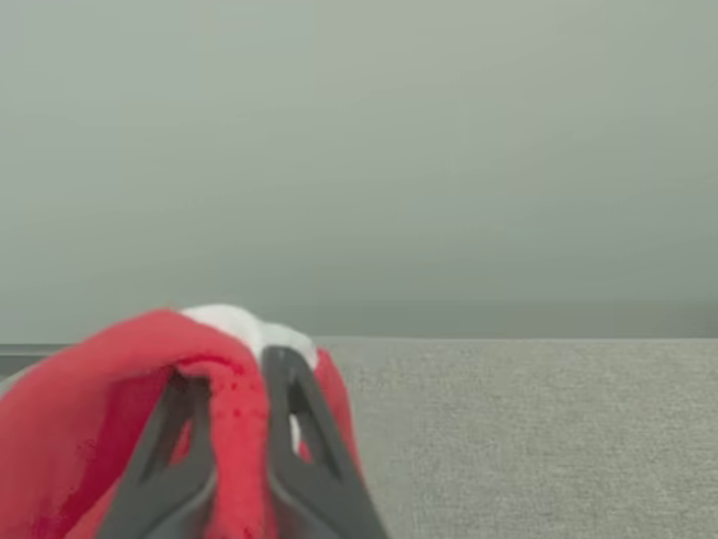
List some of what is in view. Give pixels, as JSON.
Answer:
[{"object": "red garment", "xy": [38, 521]}]

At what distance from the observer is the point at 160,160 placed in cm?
62.8

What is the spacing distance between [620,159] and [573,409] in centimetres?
32.2

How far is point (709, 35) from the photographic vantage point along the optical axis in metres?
0.578

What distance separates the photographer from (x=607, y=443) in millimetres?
364

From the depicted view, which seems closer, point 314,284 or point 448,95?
point 448,95

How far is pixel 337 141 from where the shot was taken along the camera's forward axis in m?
0.621

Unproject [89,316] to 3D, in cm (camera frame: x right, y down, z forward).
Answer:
(-28.5, 4.8, 75.1)

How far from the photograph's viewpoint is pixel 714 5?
22.20 inches

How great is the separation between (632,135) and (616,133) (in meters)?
0.013

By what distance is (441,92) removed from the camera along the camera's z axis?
59.8 cm

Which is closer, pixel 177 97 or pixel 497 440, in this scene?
pixel 497 440

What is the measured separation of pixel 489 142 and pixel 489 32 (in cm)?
9.3

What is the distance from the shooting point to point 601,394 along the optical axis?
39.2cm

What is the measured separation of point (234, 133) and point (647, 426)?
0.386 meters

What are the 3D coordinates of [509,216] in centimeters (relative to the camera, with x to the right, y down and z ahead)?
(12.6, -4.4, 68.0)

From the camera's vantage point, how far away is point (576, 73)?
59.2 cm

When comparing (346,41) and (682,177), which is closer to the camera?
(346,41)
